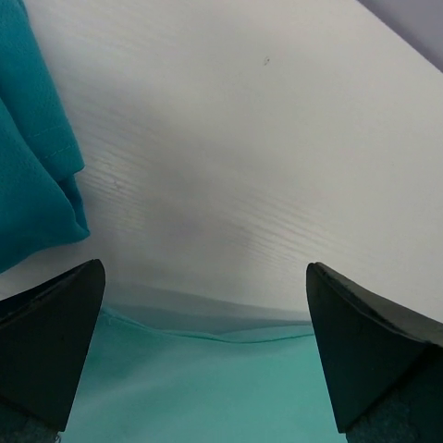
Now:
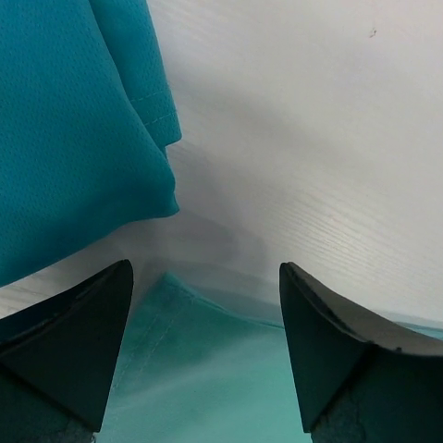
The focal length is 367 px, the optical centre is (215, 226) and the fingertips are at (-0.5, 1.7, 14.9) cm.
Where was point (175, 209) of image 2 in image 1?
[84, 234]
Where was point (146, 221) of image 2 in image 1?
[55, 248]
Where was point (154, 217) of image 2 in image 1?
[64, 244]
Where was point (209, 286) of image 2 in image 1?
[128, 305]
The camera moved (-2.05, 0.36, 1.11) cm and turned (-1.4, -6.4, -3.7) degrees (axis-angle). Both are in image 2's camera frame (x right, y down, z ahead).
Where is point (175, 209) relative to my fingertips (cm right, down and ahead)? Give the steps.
In image 1: (84, 234)
Lens distortion: small
Corrected for the turn = (84, 234) rotated by (1.4, 6.4, 3.7) degrees = (129, 218)
Disparity in x = 129 - 175 = -46 px
Pixels from centre = 129 - 215 = -86 px
Depth = (focal length × move right - pixels from centre × move ahead) / disparity = (367 × (-2.05) - (-86) × 1.11) / (-46) = (-752.35 - (-95.46)) / (-46) = -656.89 / (-46) = 14.3 cm
Right of the camera = (x - centre x) × depth / focal length = (175 - 215) × 14.3 / 367 = -1.6 cm
Down from the camera = (y - centre y) × depth / focal length = (209 - 226) × 14.3 / 367 = -0.7 cm
From the fingertips = (right, down, depth) - fingertips = (-1.6, -0.7, 14.3) - (-0.5, 1.7, 14.9) = (-1.1, -2.4, -0.6) cm
If I closed now, would that point be between the fingertips? no
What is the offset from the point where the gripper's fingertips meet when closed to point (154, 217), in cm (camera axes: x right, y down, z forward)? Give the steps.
In image 1: (64, 244)
Lens distortion: small
Corrected for the turn = (64, 244) rotated by (1.4, 6.4, 3.7) degrees = (110, 226)
Disparity in x = 110 - 154 = -44 px
Pixels from centre = 110 - 215 = -105 px
Depth = (focal length × move right - pixels from centre × move ahead) / disparity = (367 × (-2.05) - (-105) × 1.11) / (-44) = (-752.35 - (-116.55)) / (-44) = -635.8 / (-44) = 14.4 cm
Right of the camera = (x - centre x) × depth / focal length = (154 - 215) × 14.4 / 367 = -2.4 cm
Down from the camera = (y - centre y) × depth / focal length = (217 - 226) × 14.4 / 367 = -0.4 cm
From the fingertips = (right, down, depth) - fingertips = (-2.4, -0.4, 14.4) - (-0.5, 1.7, 14.9) = (-1.9, -2.1, -0.5) cm
If I closed now, would that point be between the fingertips? maybe
